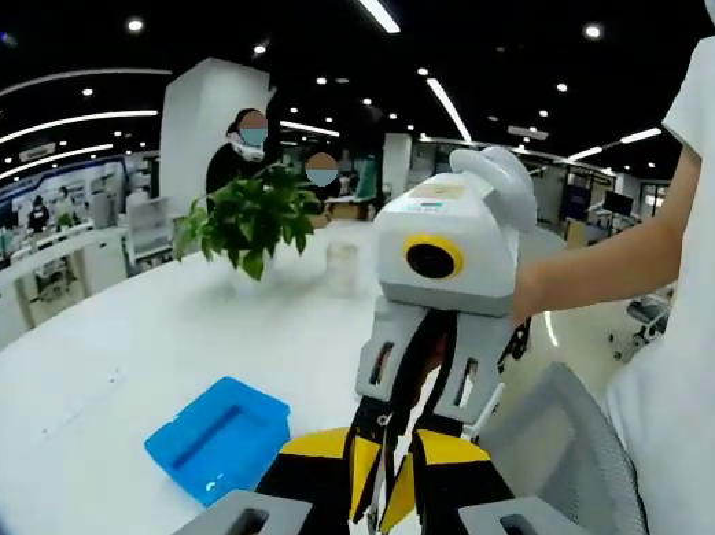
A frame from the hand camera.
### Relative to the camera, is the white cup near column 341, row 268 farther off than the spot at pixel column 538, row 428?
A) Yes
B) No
A

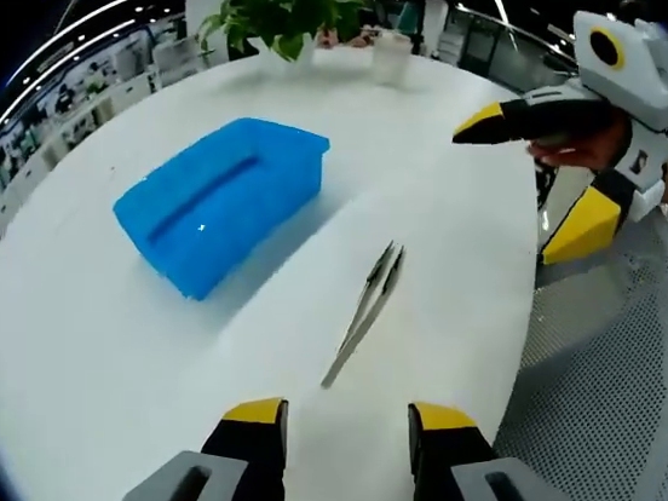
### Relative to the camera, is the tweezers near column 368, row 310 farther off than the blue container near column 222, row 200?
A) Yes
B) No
B

